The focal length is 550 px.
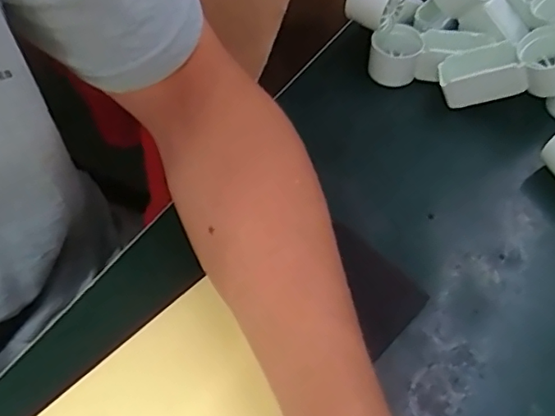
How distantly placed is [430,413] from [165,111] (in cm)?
22.3

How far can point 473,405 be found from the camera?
0.983ft

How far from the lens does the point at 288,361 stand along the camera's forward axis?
0.849 ft

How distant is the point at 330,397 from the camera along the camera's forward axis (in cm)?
24.0

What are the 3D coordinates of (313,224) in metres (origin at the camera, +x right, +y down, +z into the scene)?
(0.019, 0.008, 0.293)

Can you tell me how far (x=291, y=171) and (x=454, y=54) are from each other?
0.568 feet

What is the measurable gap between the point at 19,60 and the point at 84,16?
3.7 cm

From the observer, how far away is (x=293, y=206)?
11.57 inches

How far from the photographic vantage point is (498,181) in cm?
37.9

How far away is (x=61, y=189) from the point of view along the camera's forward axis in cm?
33.7

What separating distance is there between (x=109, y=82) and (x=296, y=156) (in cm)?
11.0

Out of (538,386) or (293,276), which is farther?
(538,386)

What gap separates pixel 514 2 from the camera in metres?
0.402

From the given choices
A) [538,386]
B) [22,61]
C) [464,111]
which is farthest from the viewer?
[464,111]

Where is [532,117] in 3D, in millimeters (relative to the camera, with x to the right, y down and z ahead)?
(189, -67, 400)

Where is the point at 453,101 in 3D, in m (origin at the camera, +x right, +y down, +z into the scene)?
(0.133, -0.081, 0.407)

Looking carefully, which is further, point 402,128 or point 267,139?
point 402,128

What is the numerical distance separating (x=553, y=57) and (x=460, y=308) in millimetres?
199

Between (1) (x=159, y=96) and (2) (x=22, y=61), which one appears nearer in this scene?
(2) (x=22, y=61)

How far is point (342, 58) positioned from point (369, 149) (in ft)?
0.257

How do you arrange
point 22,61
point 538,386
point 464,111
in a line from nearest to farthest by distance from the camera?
1. point 22,61
2. point 538,386
3. point 464,111

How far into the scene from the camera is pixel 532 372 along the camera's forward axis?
1.006 ft

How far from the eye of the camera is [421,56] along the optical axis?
41.1cm
